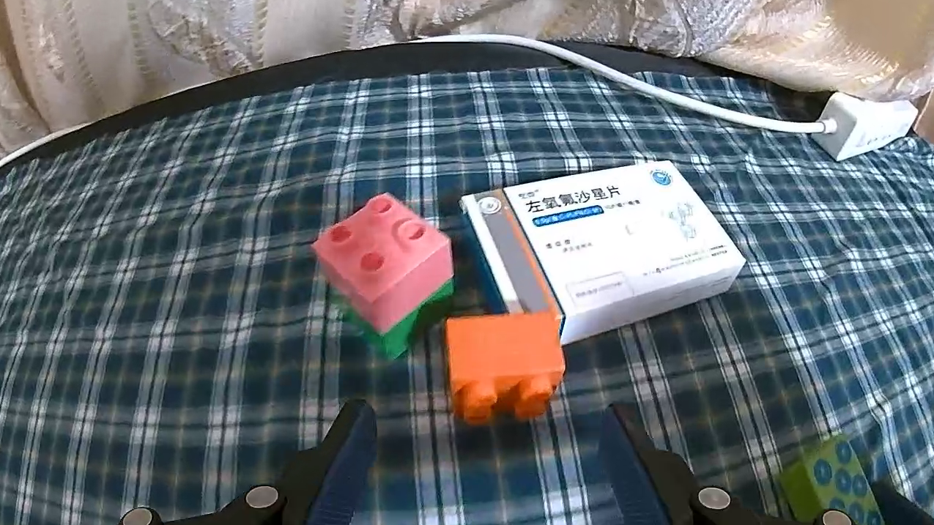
Prompt: Which one is less deep in the scene, the white box located at (609, 248) or the orange brick located at (504, 365)?
A. the white box
B. the orange brick
Response: B

Prompt: What would you say the width of the orange brick located at (504, 365) is?
A. 16 mm
B. 31 mm
Response: B

